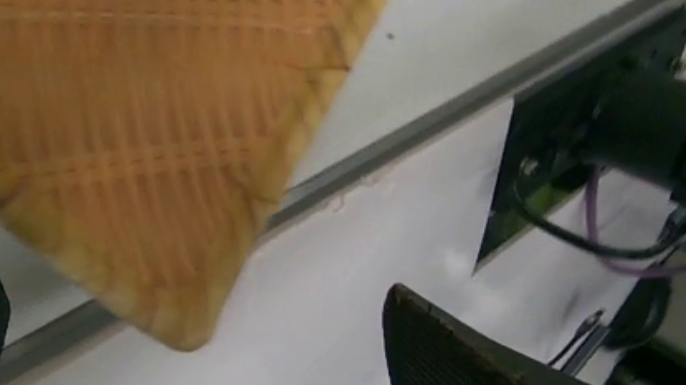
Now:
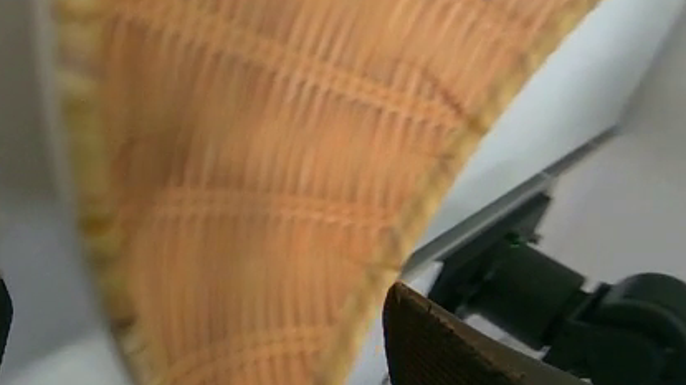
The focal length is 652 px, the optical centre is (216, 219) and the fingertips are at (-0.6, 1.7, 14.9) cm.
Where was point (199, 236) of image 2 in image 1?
[53, 44]
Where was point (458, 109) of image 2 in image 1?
out of view
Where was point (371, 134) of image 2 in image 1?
out of view
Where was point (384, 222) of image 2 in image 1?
[322, 20]
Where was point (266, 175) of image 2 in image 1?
out of view
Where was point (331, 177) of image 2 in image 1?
out of view
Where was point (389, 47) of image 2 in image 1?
out of view
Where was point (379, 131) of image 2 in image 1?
out of view
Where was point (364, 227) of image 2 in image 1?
[297, 28]
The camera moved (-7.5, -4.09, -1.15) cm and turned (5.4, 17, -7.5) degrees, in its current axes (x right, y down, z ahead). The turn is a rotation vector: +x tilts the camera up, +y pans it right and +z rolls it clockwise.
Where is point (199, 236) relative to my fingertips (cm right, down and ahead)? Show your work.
In image 1: (53, 44)
Lens distortion: small
Corrected for the turn = (53, 44) rotated by (-5.4, -17, 7.5) degrees = (-144, 56)
Shift in x = -144 − 199 = -343 px
Pixels from centre = -144 − 216 = -360 px
Depth = (focal length × move right − pixels from centre × move ahead) / shift = (652 × (-7.5) − (-360) × (-1.15)) / (-343) = (-4890 − 414) / (-343) = -5304 / (-343) = 15.5 cm
Right of the camera = (x − centre x) × depth / focal length = (199 − 216) × 15.5 / 652 = -0.4 cm
Down from the camera = (y − centre y) × depth / focal length = (236 − 219) × 15.5 / 652 = 0.4 cm
From the fingertips = (right, down, depth) − fingertips = (-0.4, 0.4, 15.5) − (-0.6, 1.7, 14.9) = (0.2, -1.3, 0.6) cm
Between the fingers? maybe
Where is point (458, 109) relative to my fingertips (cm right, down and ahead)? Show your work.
In image 1: out of view, so can't triangulate
Estimated depth ≈ 21.7 cm
Right of the camera = (x − centre x) × depth / focal length = (458 − 216) × 21.7 / 652 = 8.1 cm
Down from the camera = (y − centre y) × depth / focal length = (109 − 219) × 21.7 / 652 = -3.7 cm
From the fingertips = (right, down, depth) − fingertips = (8.1, -3.7, 21.7) − (-0.6, 1.7, 14.9) = (8.7, -5.4, 6.8) cm
Between the fingers? no
